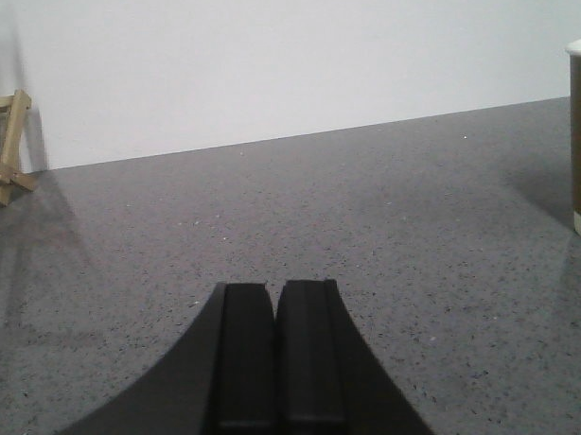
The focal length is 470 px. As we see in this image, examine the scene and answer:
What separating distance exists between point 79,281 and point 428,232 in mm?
278

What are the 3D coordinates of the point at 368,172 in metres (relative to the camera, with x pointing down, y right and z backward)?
(-0.050, 0.086, -0.517)

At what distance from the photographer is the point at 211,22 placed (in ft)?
2.057

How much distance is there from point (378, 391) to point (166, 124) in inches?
26.14

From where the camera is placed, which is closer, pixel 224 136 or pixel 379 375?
pixel 379 375

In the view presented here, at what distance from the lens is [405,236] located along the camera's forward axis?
37.5cm

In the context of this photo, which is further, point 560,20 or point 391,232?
point 560,20

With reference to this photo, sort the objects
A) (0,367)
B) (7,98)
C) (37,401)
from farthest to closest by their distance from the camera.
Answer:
(7,98), (0,367), (37,401)

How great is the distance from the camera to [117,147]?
27.50 inches

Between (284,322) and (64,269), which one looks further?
(64,269)

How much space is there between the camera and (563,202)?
1.295ft

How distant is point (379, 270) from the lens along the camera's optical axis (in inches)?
13.15

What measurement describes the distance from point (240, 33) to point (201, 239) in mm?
349

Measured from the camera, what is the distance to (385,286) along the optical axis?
1.035ft

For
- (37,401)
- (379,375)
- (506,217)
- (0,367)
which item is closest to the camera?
(379,375)

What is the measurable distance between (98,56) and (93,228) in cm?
30.7

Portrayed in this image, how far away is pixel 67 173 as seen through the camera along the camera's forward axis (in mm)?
641

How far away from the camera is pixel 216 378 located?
78 millimetres

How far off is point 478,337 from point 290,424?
8.66 inches

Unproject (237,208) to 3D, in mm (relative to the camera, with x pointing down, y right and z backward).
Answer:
(-9, -55, -476)

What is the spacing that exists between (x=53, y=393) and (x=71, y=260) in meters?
0.164

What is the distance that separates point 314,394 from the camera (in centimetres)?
7.6

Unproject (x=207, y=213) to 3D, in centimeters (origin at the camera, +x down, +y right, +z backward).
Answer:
(-0.4, -8.5, -47.4)
